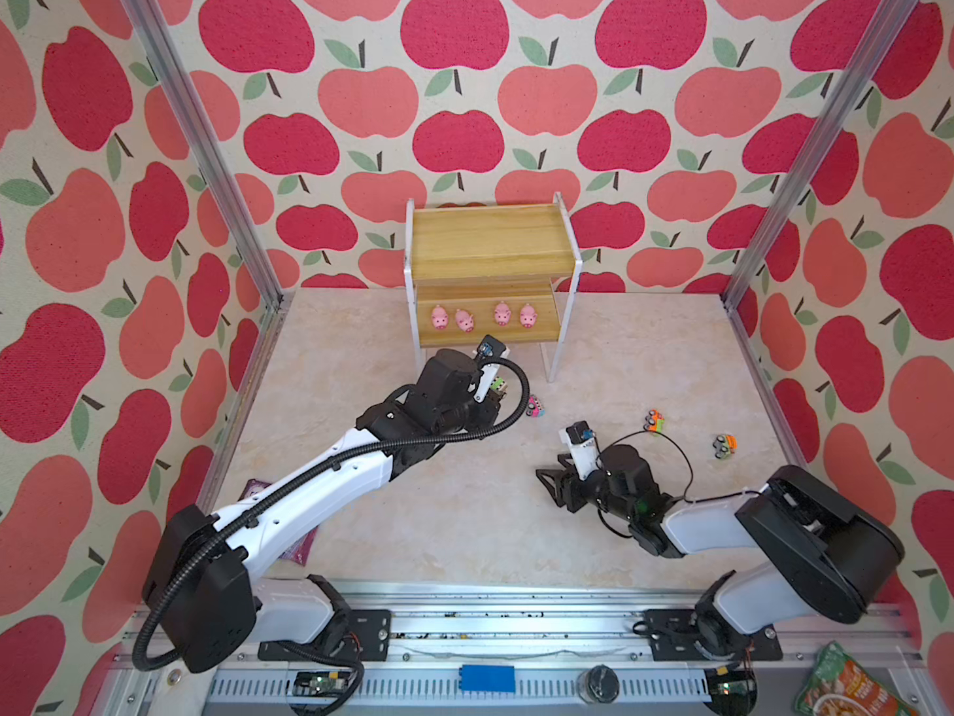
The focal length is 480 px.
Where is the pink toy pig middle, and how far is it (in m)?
(465, 321), 0.936 m
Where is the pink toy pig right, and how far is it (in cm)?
(439, 318), 94.3 cm
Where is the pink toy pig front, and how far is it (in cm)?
(528, 315), 95.0 cm
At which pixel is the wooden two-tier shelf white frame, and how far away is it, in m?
(478, 275), 0.802 m
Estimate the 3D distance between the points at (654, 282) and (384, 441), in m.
0.952
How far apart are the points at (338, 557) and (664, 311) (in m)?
0.924
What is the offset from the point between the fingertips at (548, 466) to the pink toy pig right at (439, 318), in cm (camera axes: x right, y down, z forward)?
-20.9, -28.2, 3.6
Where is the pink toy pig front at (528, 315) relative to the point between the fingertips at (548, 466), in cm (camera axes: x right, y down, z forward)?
-3.4, -28.9, 4.3
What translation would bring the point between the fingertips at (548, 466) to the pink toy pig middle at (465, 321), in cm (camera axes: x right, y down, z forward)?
-15.8, -27.5, 2.9
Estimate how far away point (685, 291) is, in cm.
126.5
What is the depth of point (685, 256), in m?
1.186
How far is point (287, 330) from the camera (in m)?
1.178
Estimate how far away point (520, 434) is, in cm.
99.0
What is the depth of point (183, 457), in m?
0.897
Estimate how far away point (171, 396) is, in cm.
86.3
